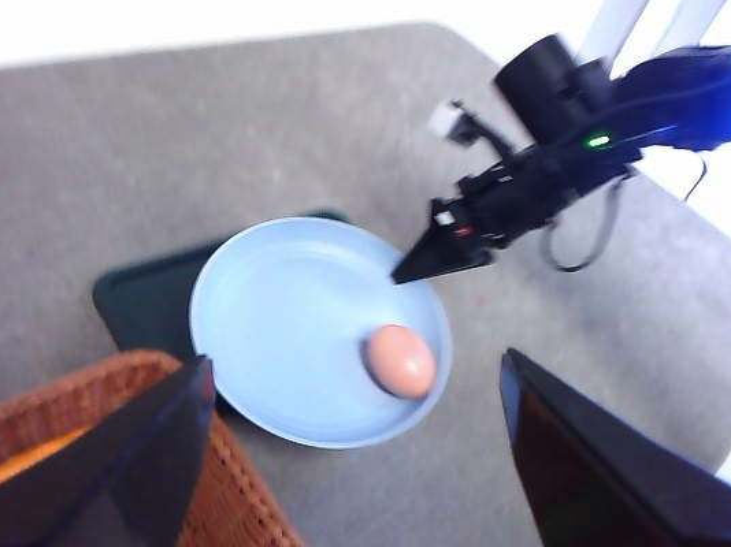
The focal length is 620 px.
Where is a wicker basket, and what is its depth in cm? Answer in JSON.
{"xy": [232, 512], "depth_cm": 39.7}
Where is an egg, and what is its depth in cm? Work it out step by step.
Position in the image: (401, 363)
Endpoints: (401, 326), (401, 395)
Size in the image = 395 - 326 = 69 px
Actual size: about 5.8 cm
Distance = focal length * actual size / size in the image = 620 * 5.8 / 69 = 52.1 cm
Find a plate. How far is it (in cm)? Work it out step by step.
Position in the image: (289, 300)
Endpoints: (227, 241), (412, 426)
Size in the image = sqrt((412 - 227)^2 + (426 - 241)^2) = 262 px
Actual size: about 22.1 cm
Distance = focal length * actual size / size in the image = 620 * 22.1 / 262 = 52.3 cm
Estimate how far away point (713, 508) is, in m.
0.073
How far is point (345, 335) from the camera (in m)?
0.549
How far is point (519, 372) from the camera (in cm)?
11.5
